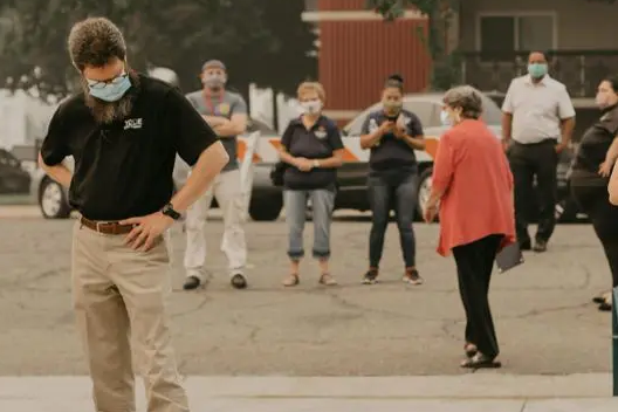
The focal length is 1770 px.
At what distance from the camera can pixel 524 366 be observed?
432 inches

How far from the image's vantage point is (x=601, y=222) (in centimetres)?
1196

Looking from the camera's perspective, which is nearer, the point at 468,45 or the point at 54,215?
the point at 54,215

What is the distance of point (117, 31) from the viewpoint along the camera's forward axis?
712 centimetres

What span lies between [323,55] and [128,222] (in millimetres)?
36720

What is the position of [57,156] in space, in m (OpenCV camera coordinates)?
(-1.01, -0.20, 7.13)

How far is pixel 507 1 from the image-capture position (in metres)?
41.5

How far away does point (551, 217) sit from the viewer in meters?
16.9

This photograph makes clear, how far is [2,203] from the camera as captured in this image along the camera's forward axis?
1387 inches

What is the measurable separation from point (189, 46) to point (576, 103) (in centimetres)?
1204

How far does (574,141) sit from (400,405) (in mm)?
24020

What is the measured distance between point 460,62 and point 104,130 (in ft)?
102

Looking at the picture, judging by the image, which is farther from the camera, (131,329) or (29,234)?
(29,234)

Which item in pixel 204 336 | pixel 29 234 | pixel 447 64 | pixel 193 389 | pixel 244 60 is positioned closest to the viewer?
pixel 193 389

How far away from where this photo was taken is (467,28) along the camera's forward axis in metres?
42.0

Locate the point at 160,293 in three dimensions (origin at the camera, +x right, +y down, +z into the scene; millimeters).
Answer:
(-579, 340, 6953)

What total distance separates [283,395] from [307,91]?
5.58m

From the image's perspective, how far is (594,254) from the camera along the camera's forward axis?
16639mm

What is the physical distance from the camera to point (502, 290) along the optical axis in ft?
47.5

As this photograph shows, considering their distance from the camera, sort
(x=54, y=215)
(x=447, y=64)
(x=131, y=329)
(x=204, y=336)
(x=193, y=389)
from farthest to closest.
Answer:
(x=447, y=64) > (x=54, y=215) > (x=204, y=336) > (x=193, y=389) > (x=131, y=329)

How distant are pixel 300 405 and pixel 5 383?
2.05 m

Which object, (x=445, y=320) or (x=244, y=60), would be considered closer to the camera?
(x=445, y=320)

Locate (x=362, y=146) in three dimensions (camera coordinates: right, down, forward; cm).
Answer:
(46, -51, 1528)
